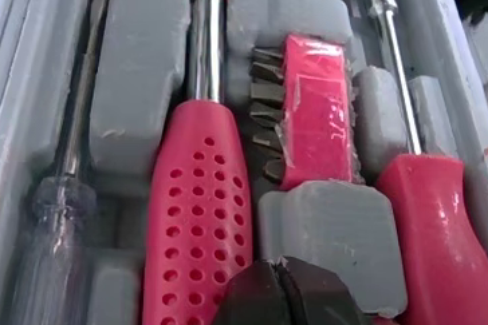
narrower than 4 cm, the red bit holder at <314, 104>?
yes

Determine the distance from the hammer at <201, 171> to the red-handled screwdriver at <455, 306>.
6 cm

